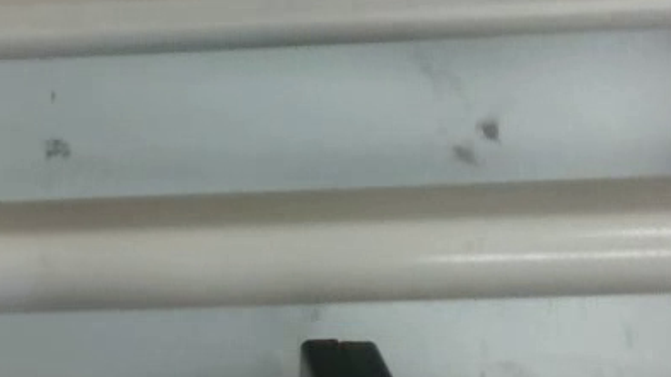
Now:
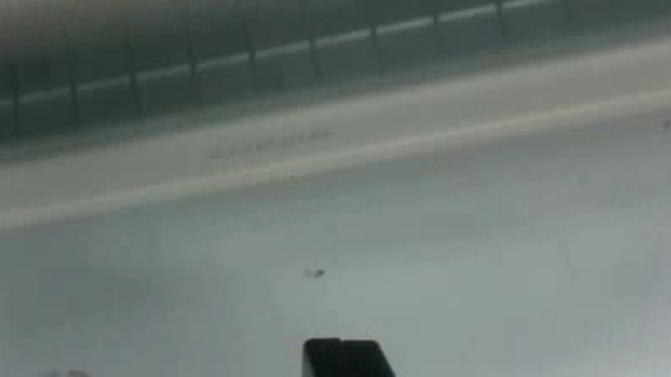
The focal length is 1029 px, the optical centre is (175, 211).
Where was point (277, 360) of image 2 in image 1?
out of view
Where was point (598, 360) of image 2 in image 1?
out of view
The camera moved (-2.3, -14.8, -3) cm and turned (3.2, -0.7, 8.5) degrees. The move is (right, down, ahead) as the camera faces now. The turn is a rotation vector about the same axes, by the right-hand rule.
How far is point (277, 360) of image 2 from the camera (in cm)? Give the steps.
Match in image 1: out of view, so can't triangulate
Depth by eye ≈ 38.2 cm
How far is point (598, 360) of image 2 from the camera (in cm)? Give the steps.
Match in image 1: out of view, so can't triangulate
Depth by eye ≈ 35.8 cm
